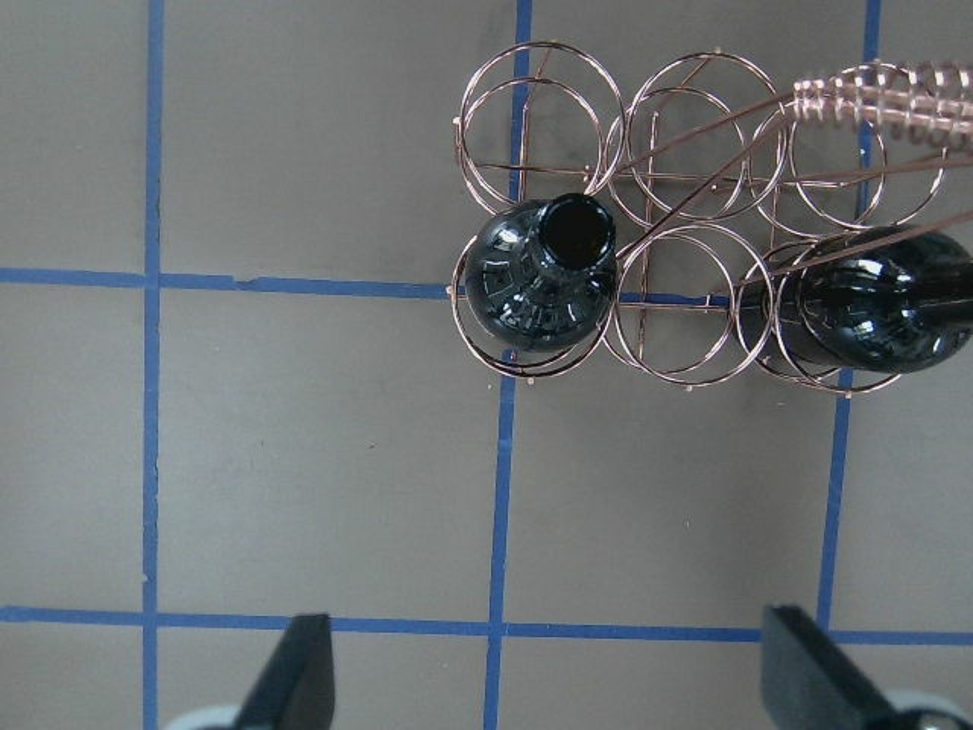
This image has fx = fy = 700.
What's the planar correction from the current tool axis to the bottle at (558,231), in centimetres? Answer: 1.0 cm to the right and 9.5 cm up
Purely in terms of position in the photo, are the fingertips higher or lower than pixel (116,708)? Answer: higher
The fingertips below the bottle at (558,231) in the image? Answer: yes
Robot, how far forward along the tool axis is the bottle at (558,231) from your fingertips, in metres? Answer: 0.078 m
